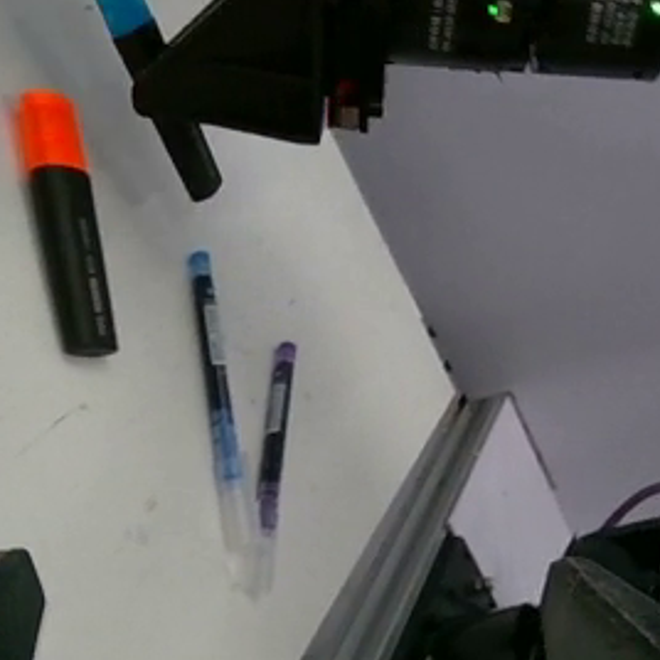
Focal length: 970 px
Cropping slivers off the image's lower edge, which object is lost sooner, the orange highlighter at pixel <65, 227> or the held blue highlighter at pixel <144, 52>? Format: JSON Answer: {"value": "the orange highlighter"}
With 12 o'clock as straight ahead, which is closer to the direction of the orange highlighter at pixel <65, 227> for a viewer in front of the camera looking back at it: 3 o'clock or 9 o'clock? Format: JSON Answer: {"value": "3 o'clock"}
